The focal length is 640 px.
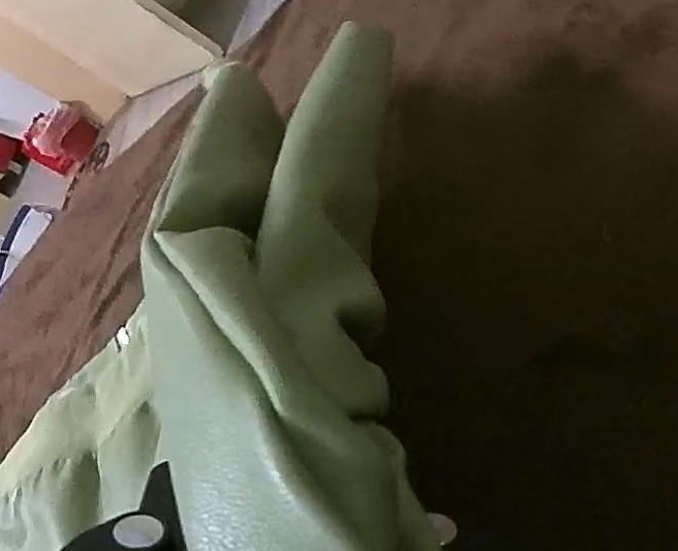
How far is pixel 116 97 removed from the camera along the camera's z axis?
97.52 inches

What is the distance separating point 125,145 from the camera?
7.436 ft

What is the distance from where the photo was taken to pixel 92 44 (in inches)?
81.92

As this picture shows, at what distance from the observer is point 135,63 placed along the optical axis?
2.125 metres

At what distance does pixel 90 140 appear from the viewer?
2586 millimetres

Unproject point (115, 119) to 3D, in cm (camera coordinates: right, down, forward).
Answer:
(-93.6, -65.5, 252.7)

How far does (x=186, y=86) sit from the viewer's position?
2036 millimetres

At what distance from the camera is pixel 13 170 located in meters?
3.440

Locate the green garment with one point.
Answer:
(280, 362)

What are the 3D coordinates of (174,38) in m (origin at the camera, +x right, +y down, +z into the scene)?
(-0.501, -0.731, 1.839)

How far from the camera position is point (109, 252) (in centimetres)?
50.7
